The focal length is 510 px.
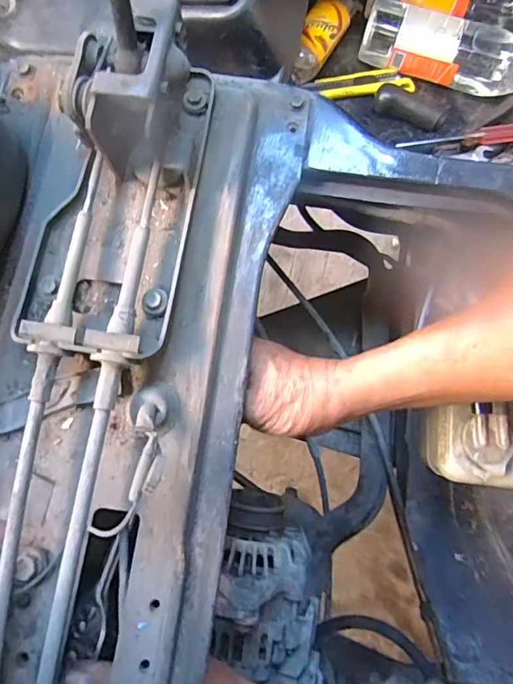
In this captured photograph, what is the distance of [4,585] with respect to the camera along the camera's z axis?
12.61 inches

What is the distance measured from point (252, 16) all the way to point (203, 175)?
203 mm

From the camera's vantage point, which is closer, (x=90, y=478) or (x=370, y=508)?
(x=90, y=478)

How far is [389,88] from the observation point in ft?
1.97

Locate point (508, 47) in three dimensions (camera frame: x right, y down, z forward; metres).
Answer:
(0.326, -0.380, 0.581)

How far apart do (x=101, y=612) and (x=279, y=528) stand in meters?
0.15

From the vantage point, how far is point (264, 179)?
0.38 meters

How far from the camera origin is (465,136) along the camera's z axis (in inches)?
22.94

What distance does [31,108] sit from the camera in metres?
0.39

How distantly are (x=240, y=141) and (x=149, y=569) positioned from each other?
0.30 meters

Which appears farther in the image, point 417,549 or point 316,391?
point 417,549

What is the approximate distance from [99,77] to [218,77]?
13.7cm

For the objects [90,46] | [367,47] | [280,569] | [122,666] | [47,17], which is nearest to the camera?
[90,46]

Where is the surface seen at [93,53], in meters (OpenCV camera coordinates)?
(-0.106, -0.188, 0.297)

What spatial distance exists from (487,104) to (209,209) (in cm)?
47.5

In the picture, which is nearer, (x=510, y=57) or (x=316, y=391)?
(x=316, y=391)

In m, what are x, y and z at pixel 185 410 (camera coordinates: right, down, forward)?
(-0.047, 0.040, 0.356)

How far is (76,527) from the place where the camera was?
324mm

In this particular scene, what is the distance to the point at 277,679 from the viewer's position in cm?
43.8

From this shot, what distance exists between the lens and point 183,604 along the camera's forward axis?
0.35 metres

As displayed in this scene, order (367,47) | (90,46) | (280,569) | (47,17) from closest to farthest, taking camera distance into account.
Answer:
(90,46)
(280,569)
(47,17)
(367,47)

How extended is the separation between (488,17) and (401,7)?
11.3 cm

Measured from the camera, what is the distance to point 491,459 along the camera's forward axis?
43.6 cm
